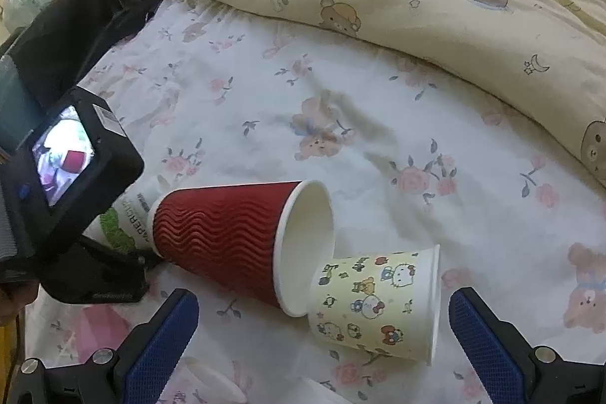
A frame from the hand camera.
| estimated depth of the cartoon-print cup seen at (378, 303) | 147 mm |
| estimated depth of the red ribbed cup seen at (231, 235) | 167 mm |
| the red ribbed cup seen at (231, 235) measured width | 67 mm |
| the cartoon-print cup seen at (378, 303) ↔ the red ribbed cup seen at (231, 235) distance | 88 mm |
